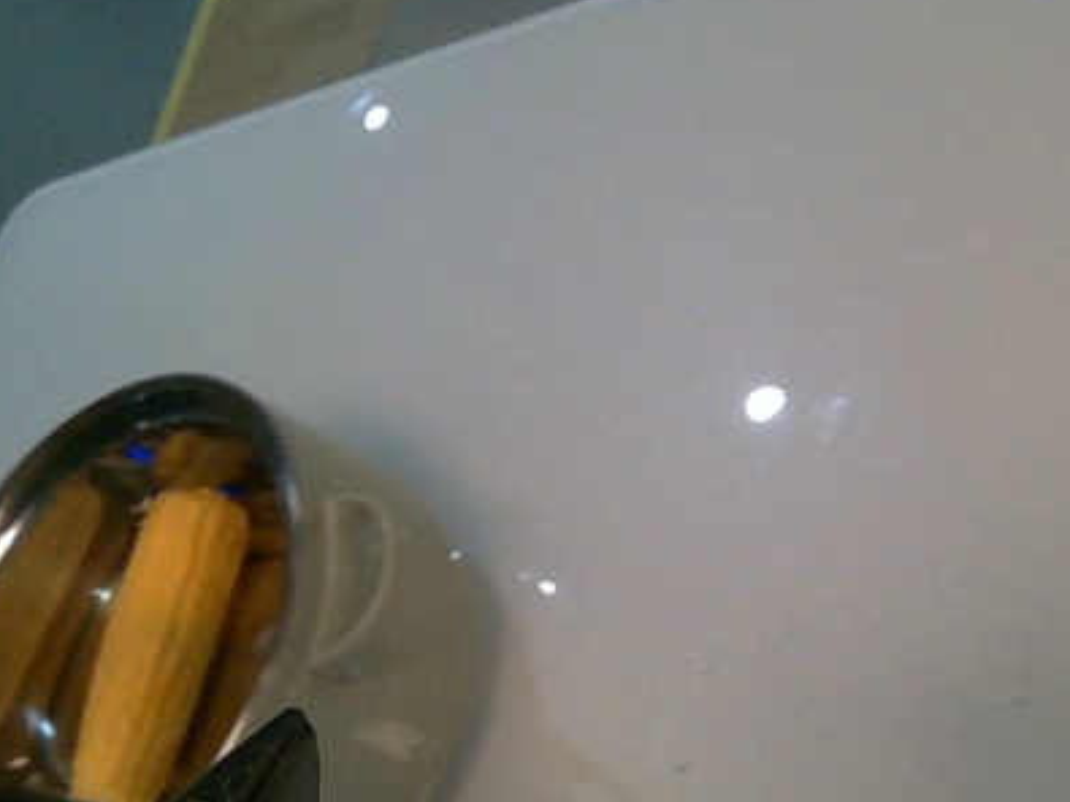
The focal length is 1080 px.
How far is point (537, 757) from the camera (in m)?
0.49
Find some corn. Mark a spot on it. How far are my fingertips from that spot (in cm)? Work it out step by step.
Where the fingertips would meet: pixel (749, 756), depth ≈ 10.0 cm
Corn: pixel (166, 616), depth ≈ 49.3 cm
Ahead = object depth - fingertip depth = 49.3 - 10.0 = 39.3 cm
Right of the fingertips ≈ -23.6 cm
Down from the fingertips ≈ 2.5 cm
Distance = √(ahead² + right² + down²) = √(39.3² + (-23.6)² + 2.5²) = 45.9 cm
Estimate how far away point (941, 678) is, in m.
0.42
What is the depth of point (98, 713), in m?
0.48
